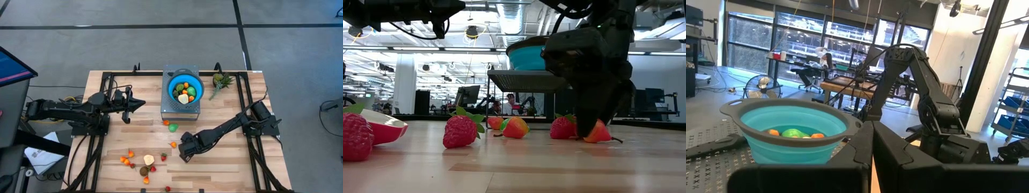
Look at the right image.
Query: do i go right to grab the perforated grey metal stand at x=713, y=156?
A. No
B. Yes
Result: A. No
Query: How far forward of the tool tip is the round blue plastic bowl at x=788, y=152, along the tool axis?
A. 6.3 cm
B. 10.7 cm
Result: B. 10.7 cm
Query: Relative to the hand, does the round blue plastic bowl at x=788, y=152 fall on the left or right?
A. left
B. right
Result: A. left
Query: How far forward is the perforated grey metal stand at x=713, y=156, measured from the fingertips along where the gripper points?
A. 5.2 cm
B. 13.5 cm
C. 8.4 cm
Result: B. 13.5 cm
